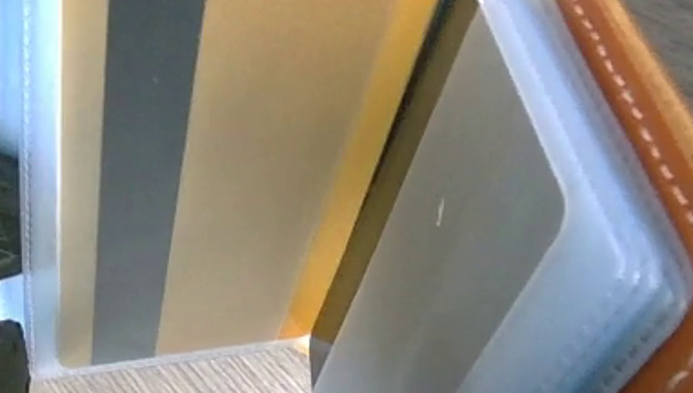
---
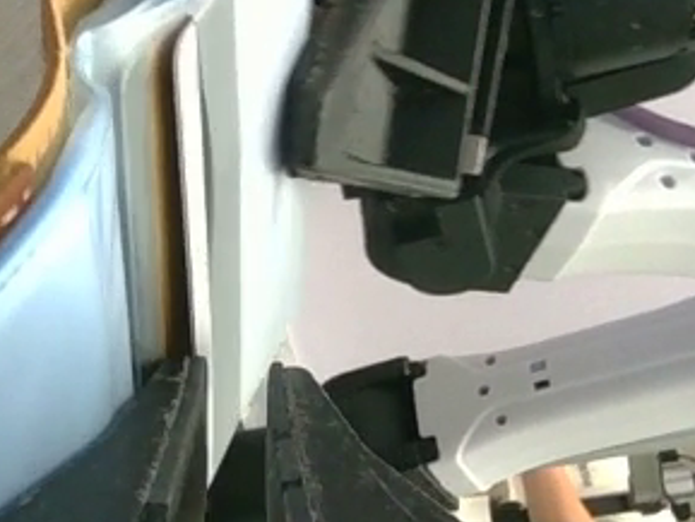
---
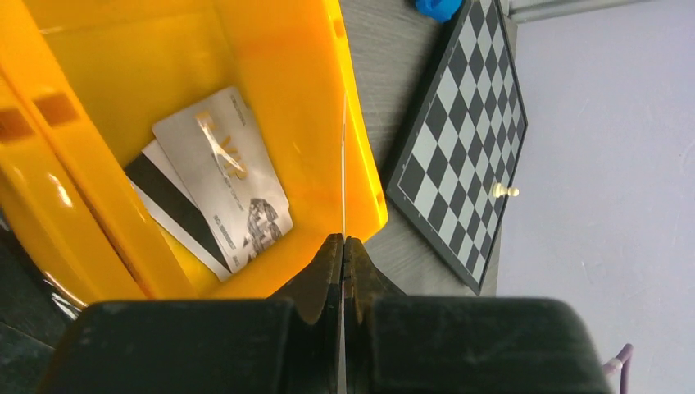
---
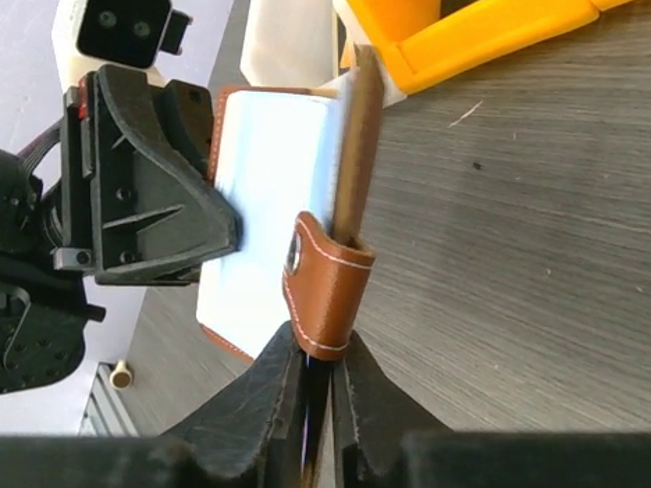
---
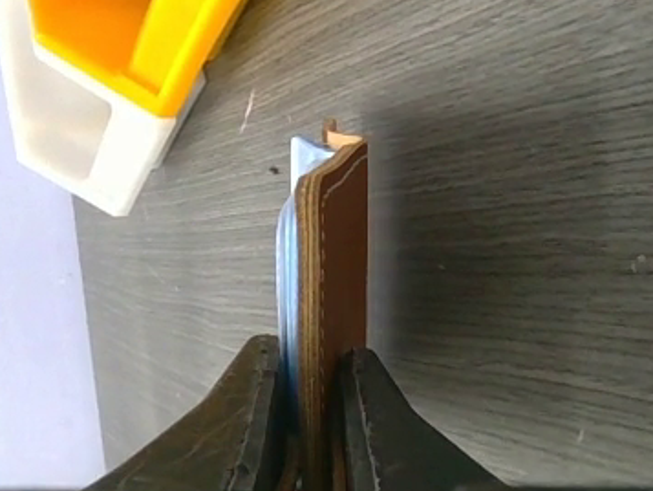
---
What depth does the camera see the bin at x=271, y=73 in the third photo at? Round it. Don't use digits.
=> Eighteen centimetres.
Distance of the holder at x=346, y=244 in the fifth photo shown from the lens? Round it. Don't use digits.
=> Thirteen centimetres.
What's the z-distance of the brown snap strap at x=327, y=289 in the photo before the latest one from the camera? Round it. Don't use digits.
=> Twelve centimetres.
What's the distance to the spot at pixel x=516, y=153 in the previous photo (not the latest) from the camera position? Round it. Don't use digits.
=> Thirty-one centimetres.
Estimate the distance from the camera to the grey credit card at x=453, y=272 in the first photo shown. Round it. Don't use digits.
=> Ten centimetres.
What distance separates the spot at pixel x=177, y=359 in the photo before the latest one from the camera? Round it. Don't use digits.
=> Sixty centimetres.
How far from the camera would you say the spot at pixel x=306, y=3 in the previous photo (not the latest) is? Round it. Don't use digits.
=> Forty-five centimetres.
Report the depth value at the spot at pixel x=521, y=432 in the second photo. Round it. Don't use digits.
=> Fifty-three centimetres.
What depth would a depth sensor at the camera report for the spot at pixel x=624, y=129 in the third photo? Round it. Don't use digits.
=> Fifty-two centimetres.
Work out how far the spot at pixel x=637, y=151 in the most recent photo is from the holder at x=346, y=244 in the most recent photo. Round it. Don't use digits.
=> Eight centimetres.
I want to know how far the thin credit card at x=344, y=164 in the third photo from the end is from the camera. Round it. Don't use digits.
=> Eighteen centimetres.
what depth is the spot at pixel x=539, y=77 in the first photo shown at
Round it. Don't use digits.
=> Nine centimetres.
